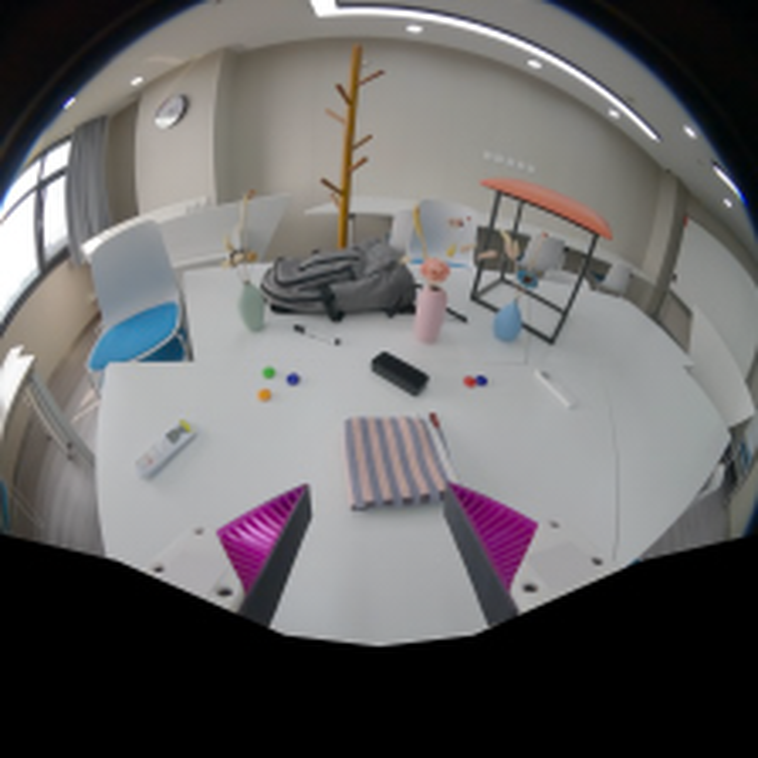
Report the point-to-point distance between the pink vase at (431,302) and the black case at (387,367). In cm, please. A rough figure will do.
20 cm or so.
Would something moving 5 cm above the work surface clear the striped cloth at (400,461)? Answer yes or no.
Yes.
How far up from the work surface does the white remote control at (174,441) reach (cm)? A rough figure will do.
It's 3 cm tall.
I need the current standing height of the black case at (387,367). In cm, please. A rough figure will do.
It's 3 cm tall.
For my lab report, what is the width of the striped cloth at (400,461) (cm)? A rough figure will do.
Maybe 17 cm.
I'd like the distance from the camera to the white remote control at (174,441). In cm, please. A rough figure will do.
The camera is 47 cm from the white remote control at (174,441).
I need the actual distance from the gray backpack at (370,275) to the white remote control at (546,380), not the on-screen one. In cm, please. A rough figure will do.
Around 57 cm.
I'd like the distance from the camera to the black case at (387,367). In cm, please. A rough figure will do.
That's 66 cm.
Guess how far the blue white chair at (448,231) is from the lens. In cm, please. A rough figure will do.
159 cm, roughly.
